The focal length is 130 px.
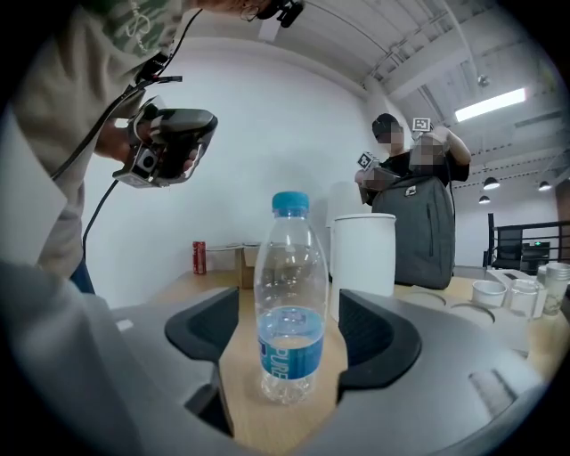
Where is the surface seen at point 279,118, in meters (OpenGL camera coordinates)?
(-0.049, 0.718, -0.766)

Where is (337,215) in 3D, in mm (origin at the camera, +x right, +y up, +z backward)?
(189, 38, -475)

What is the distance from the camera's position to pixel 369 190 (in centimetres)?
56.3

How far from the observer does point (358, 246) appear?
8.59 inches

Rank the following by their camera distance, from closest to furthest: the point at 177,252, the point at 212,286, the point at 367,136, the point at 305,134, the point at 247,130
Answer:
1. the point at 212,286
2. the point at 177,252
3. the point at 247,130
4. the point at 305,134
5. the point at 367,136

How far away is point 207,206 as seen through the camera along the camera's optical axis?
0.605 meters

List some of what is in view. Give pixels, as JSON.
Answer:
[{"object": "clear blue-capped plastic bottle", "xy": [289, 303]}]

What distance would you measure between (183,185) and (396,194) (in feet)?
3.164

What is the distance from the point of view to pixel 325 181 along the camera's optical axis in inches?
33.32

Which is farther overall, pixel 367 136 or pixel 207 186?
pixel 367 136

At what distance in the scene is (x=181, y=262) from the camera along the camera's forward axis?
538 mm

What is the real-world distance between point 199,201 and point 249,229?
0.944 ft

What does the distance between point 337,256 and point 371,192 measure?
0.511 meters

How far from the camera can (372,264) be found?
0.678 feet

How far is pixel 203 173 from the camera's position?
604 mm

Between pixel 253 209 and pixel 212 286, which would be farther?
pixel 253 209

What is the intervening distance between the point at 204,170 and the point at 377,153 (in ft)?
4.863

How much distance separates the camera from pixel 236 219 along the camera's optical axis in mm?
649
